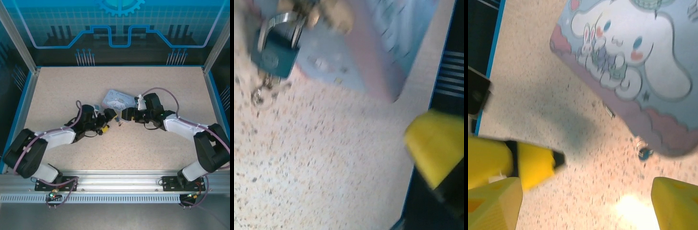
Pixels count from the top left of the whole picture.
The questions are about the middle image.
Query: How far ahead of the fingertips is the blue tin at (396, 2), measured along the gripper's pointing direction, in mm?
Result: 76mm
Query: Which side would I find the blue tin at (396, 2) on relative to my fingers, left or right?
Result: Right
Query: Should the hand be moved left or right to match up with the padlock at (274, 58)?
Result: Left
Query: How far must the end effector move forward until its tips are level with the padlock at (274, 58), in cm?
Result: 6.7cm
